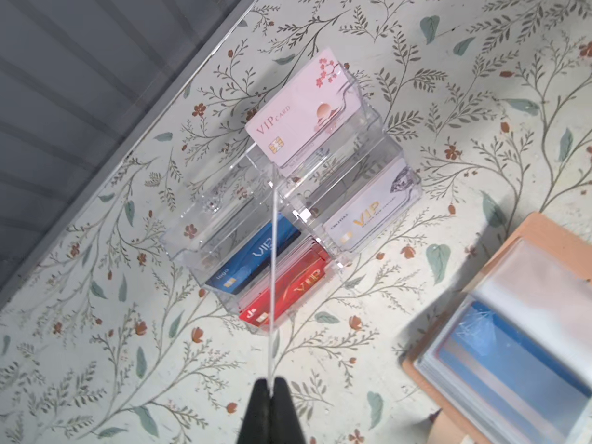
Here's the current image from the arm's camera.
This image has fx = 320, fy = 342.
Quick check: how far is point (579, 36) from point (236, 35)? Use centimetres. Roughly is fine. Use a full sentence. The direct distance between point (579, 36) and point (236, 35) works out to 35 cm.
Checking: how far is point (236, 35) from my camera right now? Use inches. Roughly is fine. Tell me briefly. Looking through the camera, point (236, 35) is about 16 in away.
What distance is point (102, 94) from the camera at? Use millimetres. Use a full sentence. In this image, the depth of point (102, 94) is roughly 388 mm.
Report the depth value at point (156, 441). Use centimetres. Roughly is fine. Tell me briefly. From the lens, point (156, 441) is about 33 cm away.
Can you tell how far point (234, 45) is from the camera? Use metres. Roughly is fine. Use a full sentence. The estimated depth of point (234, 45) from the camera is 0.41 m.
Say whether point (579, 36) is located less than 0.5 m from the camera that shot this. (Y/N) Y
